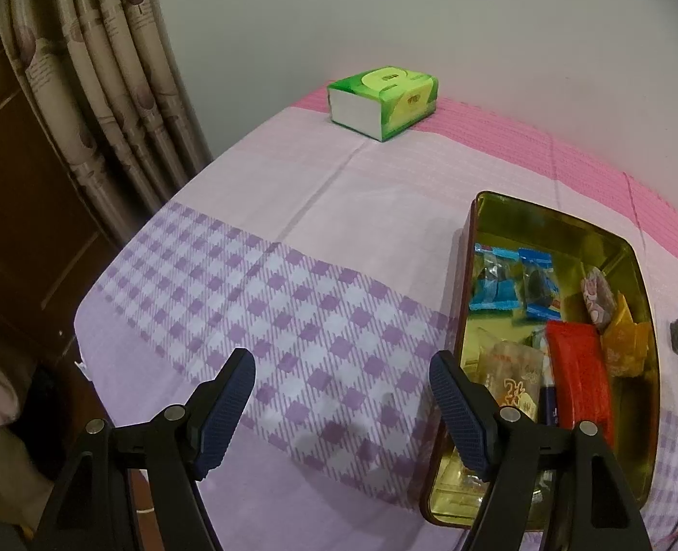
Is the spot at pixel (158, 72) further away from the camera than the spot at pixel (438, 383)? Answer yes or no.
Answer: Yes.
the depth at the spot at pixel (466, 100), in centimeters?
Answer: Looks like 40.8 centimeters.
Say the depth of the spot at pixel (487, 58). Measure in centimeters.
Answer: It's about 33.0 centimeters away.
How far into the scene is the spot at pixel (411, 387), counting from the camera, in centimeters?
Answer: I'd say 18.3 centimeters.
Which is more close to camera, the spot at pixel (233, 123) or the spot at pixel (415, 398)?
Answer: The spot at pixel (415, 398) is the nearer one.
What is the distance between the spot at pixel (466, 100) and the spot at pixel (487, 58), measured point to point, in centimeters?
Answer: It's about 9.2 centimeters.
